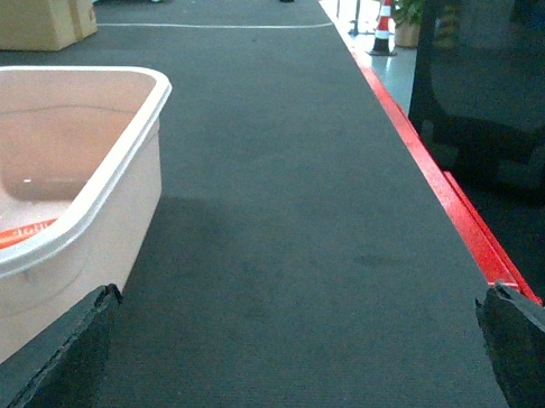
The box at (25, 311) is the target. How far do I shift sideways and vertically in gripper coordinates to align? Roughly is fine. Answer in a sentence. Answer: Aligning the claw with the box at (25, 311) in the gripper's frame takes 0.14 metres left and 0.11 metres down.
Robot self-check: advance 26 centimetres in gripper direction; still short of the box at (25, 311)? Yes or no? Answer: no
